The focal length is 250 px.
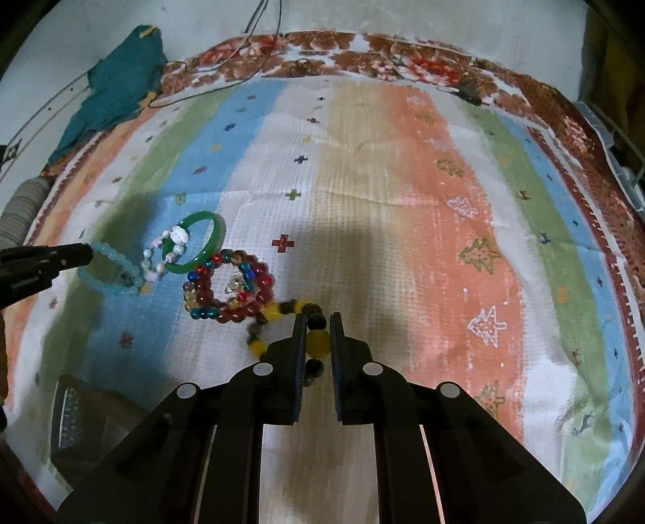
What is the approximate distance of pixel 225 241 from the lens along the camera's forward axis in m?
0.224

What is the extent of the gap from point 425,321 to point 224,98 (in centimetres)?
54.3

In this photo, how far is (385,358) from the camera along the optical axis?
17.0 centimetres

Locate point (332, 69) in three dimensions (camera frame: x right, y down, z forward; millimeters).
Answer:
(27, -478, 476)

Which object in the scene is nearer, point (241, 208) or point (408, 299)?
point (408, 299)

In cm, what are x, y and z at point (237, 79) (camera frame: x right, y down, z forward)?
(-21.9, -47.4, 48.3)

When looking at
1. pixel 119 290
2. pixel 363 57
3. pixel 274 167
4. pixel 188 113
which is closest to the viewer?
pixel 119 290

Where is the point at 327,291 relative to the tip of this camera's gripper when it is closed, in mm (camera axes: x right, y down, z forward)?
(4, -14, 68)

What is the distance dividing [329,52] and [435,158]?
0.529m

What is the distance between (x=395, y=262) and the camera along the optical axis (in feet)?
0.681

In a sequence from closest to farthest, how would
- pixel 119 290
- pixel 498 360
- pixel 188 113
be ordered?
pixel 498 360, pixel 119 290, pixel 188 113

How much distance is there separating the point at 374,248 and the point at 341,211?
0.162 ft

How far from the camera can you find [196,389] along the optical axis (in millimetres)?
60

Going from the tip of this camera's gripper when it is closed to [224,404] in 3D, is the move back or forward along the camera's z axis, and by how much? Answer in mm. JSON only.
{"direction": "back", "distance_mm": 73}

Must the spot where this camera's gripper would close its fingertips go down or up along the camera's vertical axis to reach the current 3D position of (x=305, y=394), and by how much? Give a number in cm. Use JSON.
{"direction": "down", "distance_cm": 5.5}

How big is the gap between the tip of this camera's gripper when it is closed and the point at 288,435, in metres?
0.087

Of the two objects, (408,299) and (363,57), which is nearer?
(408,299)

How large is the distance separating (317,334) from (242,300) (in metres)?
0.098

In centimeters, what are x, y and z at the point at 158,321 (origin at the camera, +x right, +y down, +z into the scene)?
(-14.9, 5.3, 18.7)

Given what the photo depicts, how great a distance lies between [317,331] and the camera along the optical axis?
11.3 centimetres

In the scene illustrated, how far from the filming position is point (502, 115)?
407mm

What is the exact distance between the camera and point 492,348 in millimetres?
167

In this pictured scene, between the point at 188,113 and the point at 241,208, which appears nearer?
the point at 241,208

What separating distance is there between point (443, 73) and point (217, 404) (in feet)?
2.547

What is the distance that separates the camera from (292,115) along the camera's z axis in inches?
13.75

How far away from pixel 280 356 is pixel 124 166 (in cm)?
46.6

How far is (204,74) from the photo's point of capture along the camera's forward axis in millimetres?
519
